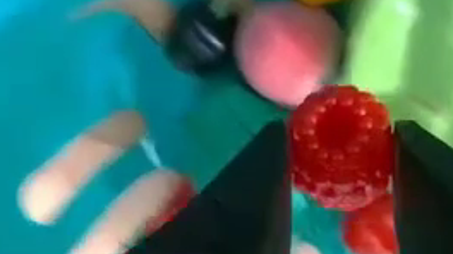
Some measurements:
Input: From the camera, how far is the red raspberry at x=338, y=126?
(a) 2.8 inches (b) 4.1 inches (c) 1.9 inches
Output: b
Input: From the camera, how far is the pink ball?
(a) 8.8 inches (b) 6.3 inches
Output: b
Input: From the camera, how far is the small red raspberry-like toy berry at x=369, y=230?
(a) 6.7 inches (b) 14.4 inches (c) 3.1 inches
Output: a
Input: Straight-line distance, the small red raspberry-like toy berry at x=369, y=230 to the pink ball at x=289, y=33?
(a) 2.6 inches (b) 1.3 inches
Output: a
Input: For a two-finger grasp, how wide is the pink ball?
(a) 0.7 inches (b) 1.2 inches (c) 0.4 inches (d) 2.3 inches
Output: b
